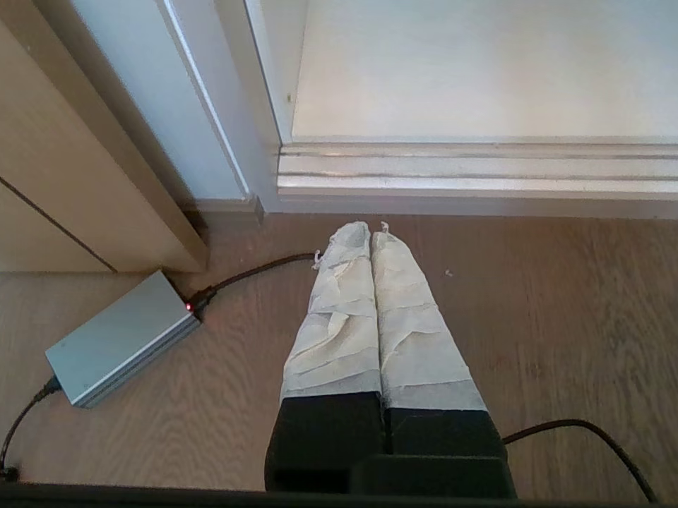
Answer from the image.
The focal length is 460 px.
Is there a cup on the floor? No, there isn't.
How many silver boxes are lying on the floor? Just one.
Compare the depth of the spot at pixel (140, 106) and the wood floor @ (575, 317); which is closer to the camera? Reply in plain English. The closer one is the spot at pixel (140, 106).
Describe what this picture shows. A gripper with two tape-wrapped fingers points over a brown wood floor, with a silver box joined to dark cables on the left and a pale door frame or sliding track ahead.
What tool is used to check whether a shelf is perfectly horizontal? A spirit level.
